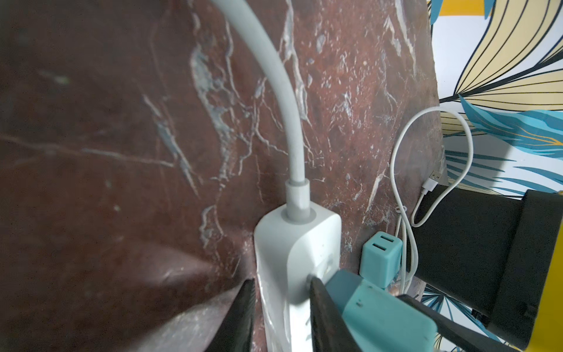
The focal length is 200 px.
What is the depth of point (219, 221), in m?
0.08
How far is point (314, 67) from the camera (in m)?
0.10
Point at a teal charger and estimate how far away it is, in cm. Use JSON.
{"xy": [382, 250], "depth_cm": 18.7}
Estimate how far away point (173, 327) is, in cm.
8.0
